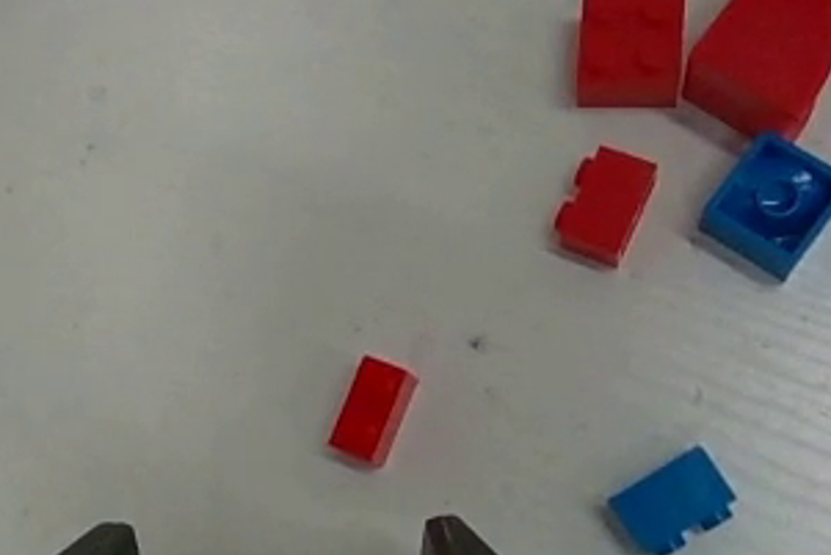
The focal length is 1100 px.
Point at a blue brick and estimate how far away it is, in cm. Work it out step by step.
Pixel: (672, 503)
Opposite edges: (619, 538), (723, 474)
Size in the image = sqrt((723 - 619)^2 + (538 - 474)^2) = 122 px
Actual size ≈ 1.8 cm
Depth = focal length * actual size / size in the image = 1100 * 1.8 / 122 = 16.2 cm
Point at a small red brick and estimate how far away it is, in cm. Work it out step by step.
Pixel: (371, 410)
Opposite edges: (351, 463), (392, 363)
Size in the image = sqrt((392 - 351)^2 + (463 - 363)^2) = 108 px
Actual size ≈ 1.7 cm
Depth = focal length * actual size / size in the image = 1100 * 1.7 / 108 = 17.3 cm
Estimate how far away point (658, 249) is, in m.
0.173
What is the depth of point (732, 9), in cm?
16.1
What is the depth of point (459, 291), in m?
0.180
